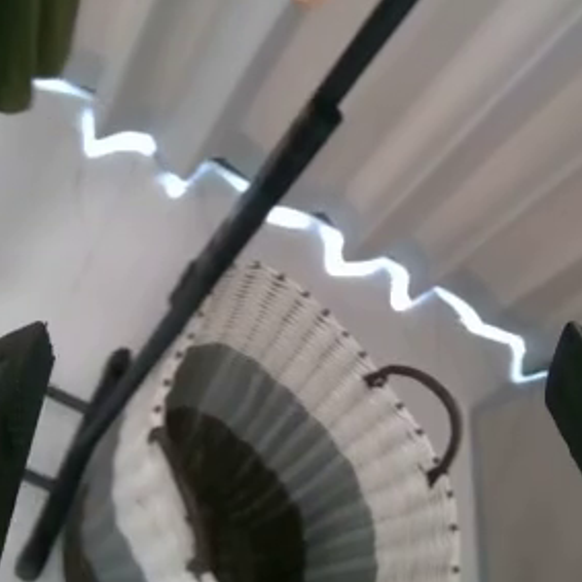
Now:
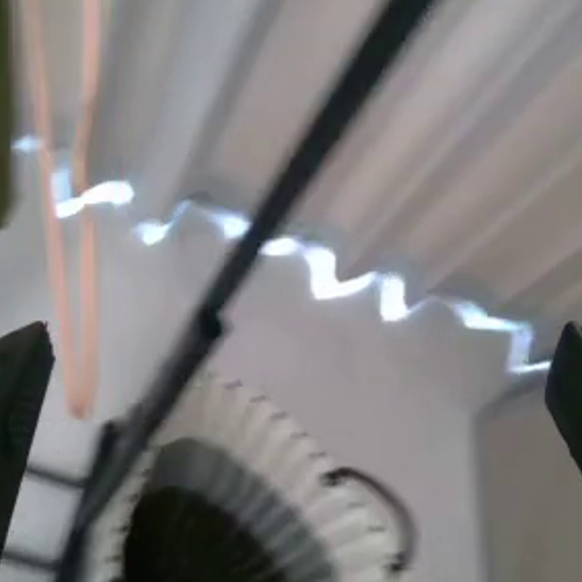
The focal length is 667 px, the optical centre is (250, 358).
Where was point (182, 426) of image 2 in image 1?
[215, 325]
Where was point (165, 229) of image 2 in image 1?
[186, 185]
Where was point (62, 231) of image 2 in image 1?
[86, 169]
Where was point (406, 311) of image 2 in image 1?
[410, 303]
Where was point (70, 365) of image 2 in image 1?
[85, 290]
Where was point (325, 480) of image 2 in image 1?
[367, 381]
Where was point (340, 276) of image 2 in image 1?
[346, 256]
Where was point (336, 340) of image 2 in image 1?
[343, 316]
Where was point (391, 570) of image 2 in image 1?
[429, 478]
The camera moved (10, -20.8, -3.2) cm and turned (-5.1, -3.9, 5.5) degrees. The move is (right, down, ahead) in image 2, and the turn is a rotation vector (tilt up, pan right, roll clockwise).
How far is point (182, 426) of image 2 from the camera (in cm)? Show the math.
Match in image 1: (215, 325)
Lens distortion: small
Corrected for the turn = (215, 325) rotated by (5.1, 3.9, -5.5) degrees = (254, 267)
Disparity in y = 267 − 426 = -159 px
Pixels from centre = 267 − 358 = -91 px
Depth = (focal length × move down − pixels from centre × move ahead) ÷ disparity = (667 × (-20.8) − (-91) × (-3.2)) ÷ (-159) = (-13873.6 − 291.2) ÷ (-159) = -14164.8 ÷ (-159) = 89.1 cm
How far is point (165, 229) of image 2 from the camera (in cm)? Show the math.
Match in image 1: (186, 185)
Lens distortion: small
Corrected for the turn = (186, 185) rotated by (5.1, 3.9, -5.5) degrees = (211, 126)
Disparity in y = 126 − 229 = -103 px
Pixels from centre = 126 − 358 = -232 px
Depth = (focal length × move down − pixels from centre × move ahead) ÷ disparity = (667 × (-20.8) − (-232) × (-3.2)) ÷ (-103) = (-13873.6 − 742.4) ÷ (-103) = -14616 ÷ (-103) = 141.9 cm
